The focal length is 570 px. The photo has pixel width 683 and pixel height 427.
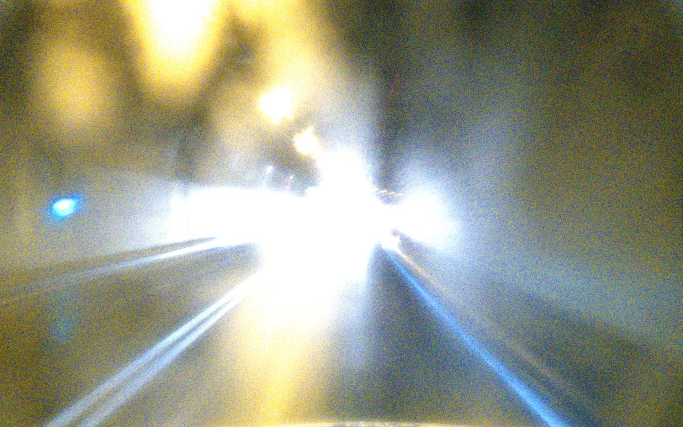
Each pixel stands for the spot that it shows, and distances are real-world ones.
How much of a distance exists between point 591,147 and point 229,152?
25.4 metres

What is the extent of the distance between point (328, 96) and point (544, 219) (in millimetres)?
10817

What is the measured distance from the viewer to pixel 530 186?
33.5ft

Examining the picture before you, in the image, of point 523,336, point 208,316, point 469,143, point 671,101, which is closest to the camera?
point 671,101

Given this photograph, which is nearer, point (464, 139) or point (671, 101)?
point (671, 101)

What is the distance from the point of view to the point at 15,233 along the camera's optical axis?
1225 centimetres

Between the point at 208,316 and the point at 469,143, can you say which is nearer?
the point at 208,316

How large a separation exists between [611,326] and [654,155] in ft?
6.32

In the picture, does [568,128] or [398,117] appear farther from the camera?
[398,117]

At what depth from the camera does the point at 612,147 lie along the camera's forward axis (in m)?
7.18

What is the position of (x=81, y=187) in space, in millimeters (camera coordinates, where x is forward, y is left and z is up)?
(15657, 7226, 591)

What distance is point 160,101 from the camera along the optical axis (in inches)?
703

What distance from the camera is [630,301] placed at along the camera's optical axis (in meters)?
6.48

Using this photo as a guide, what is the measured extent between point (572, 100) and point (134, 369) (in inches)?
261

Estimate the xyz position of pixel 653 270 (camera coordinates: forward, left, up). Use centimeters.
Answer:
(601, -320, -60)

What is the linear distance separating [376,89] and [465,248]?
555 centimetres

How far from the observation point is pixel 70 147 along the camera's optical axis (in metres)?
14.8

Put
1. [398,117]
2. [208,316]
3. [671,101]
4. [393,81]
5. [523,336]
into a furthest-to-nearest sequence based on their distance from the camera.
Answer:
1. [398,117]
2. [393,81]
3. [208,316]
4. [523,336]
5. [671,101]

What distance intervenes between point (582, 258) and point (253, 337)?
4478 millimetres

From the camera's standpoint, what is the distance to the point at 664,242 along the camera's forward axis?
5934 millimetres

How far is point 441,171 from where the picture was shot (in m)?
19.8

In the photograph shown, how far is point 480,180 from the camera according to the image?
1404 centimetres

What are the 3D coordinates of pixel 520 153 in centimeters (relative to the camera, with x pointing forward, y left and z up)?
(1086, -327, 101)
